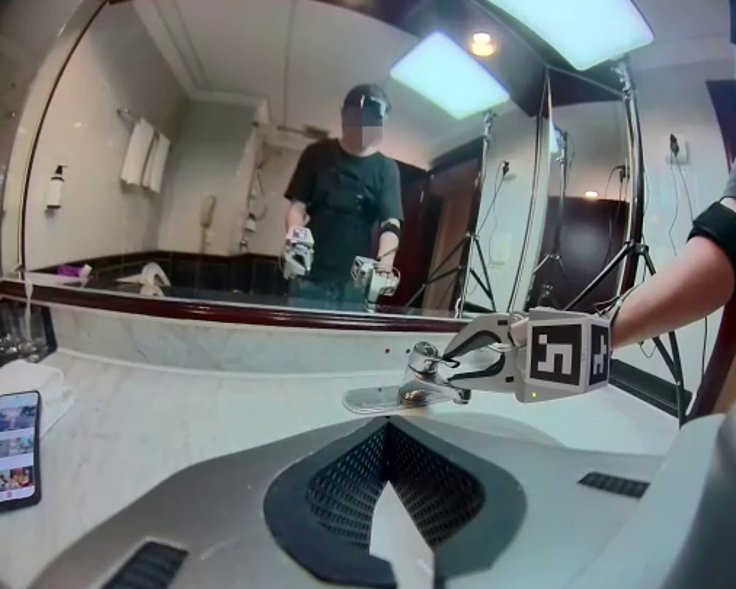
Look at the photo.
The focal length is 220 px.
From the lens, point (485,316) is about 0.26 m away.
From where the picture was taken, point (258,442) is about 0.24 m away.
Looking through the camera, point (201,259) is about 1.44 m away.
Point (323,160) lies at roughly 0.93 m from the camera.
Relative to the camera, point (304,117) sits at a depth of 1.57 m.
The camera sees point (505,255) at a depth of 0.94 m.
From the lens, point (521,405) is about 0.38 m away.
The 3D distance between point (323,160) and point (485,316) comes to 0.99 m.
